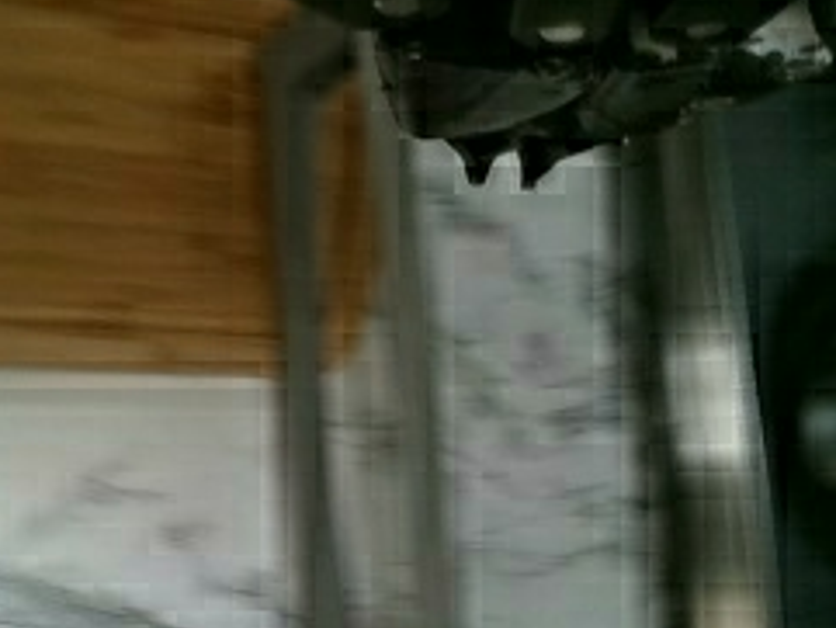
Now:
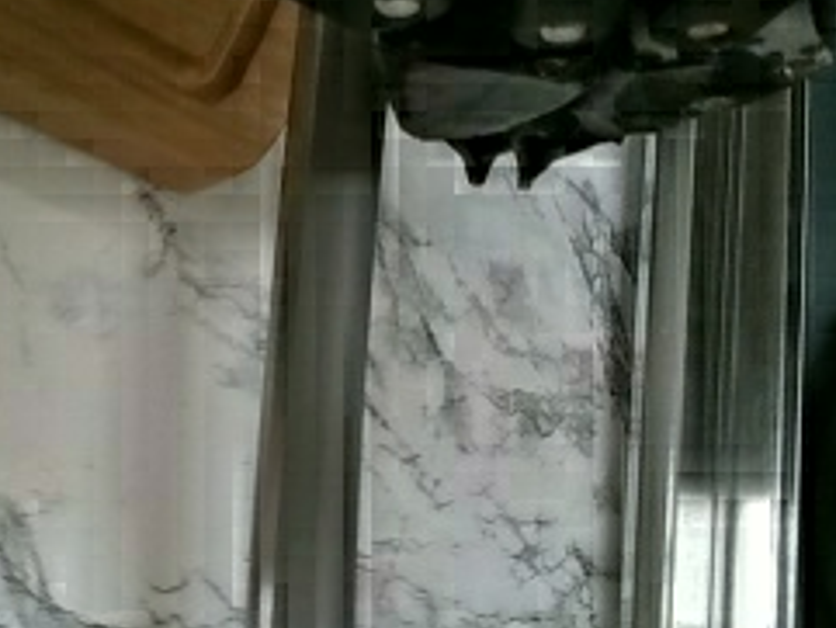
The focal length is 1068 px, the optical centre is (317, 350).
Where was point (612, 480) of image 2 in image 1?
[639, 441]
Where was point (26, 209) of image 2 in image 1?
[236, 408]
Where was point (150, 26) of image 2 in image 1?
[277, 299]
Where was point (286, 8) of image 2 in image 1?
[350, 256]
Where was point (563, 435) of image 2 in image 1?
[599, 426]
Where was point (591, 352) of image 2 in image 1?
[612, 366]
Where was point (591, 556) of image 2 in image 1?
[628, 496]
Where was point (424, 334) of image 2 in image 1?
[485, 396]
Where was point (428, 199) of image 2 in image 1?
[470, 311]
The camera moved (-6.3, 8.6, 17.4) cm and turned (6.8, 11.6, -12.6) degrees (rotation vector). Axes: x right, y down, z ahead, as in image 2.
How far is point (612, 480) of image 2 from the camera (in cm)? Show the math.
Same point in image 1: (639, 441)
Lens distortion: small
Without the rotation = (639, 441) rotated by (-6.8, -11.6, 12.6) degrees = (379, 608)
Parallax in x = 379 - 612 = -233 px
Pixels from centre = 379 - 317 = 62 px
Depth = (focal length * move right - pixels from centre * move ahead) / parallax = (1068 * (-6.3) - 62 * 17.4) / (-233) = (-6728.4 - 1078.8) / (-233) = -7807.2 / (-233) = 33.5 cm
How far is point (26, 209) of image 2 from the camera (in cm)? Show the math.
Same point in image 1: (236, 408)
Lens distortion: small
Without the rotation = (236, 408) rotated by (-6.8, -11.6, 12.6) degrees = (-15, 496)
Parallax in y = 496 - 209 = 287 px
Pixels from centre = 496 - 350 = 146 px
Depth = (focal length * move down - pixels from centre * move ahead) / parallax = (1068 * 8.6 - 146 * 17.4) / 287 = (9184.8 - 2540.4) / 287 = 6644.4 / 287 = 23.2 cm
